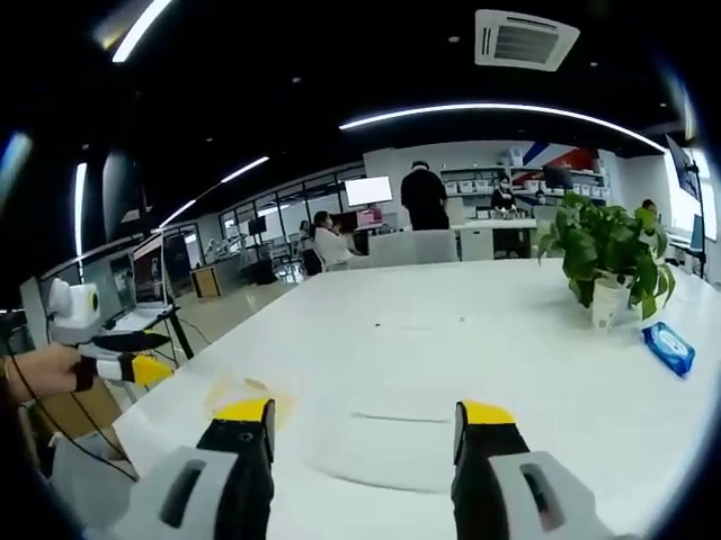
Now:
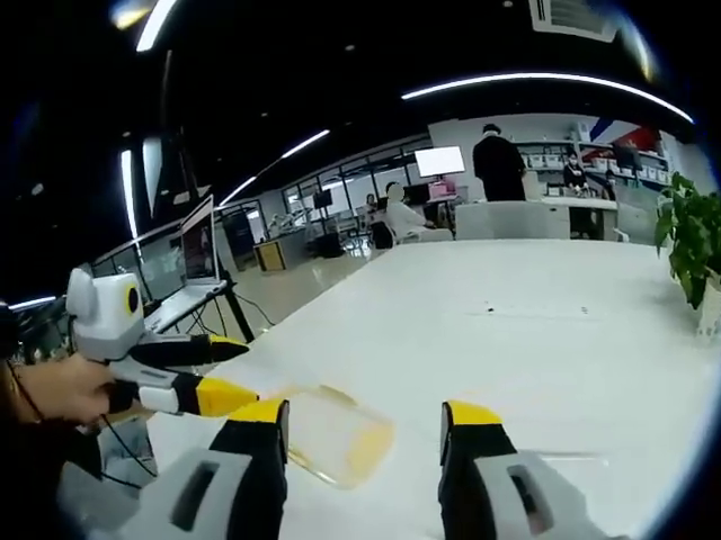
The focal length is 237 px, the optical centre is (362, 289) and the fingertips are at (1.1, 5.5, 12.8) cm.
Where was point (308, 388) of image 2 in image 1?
[238, 383]
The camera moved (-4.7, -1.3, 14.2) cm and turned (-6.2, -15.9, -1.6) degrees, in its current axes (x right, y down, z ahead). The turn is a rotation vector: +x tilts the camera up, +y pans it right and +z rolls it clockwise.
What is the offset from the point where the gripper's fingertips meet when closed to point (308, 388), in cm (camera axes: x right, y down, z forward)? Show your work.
Same point in image 1: (238, 383)
Lens distortion: too large to triangulate
Estimated depth ≈ 33.8 cm
Right of the camera ≈ -8.4 cm
Down from the camera ≈ 15.5 cm
Offset = (right, down, depth) − fingertips = (-8.4, 15.5, 33.8) − (1.1, 5.5, 12.8) = (-9.5, 10.0, 21.0) cm
Between the fingers? no
